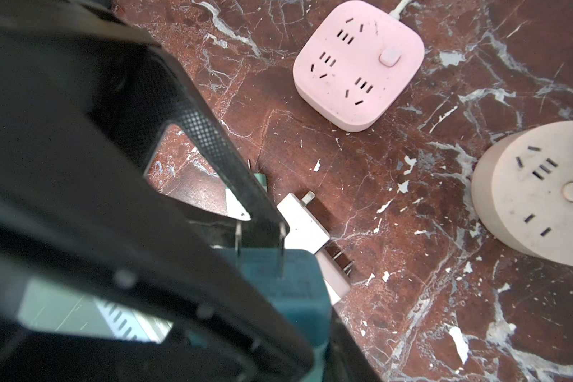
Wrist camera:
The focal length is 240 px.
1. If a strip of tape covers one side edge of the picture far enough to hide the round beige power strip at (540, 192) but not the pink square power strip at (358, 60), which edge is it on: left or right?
Right
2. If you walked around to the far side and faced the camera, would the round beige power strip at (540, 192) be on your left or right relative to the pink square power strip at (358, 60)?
Left
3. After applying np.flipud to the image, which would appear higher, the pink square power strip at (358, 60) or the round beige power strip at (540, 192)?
The round beige power strip
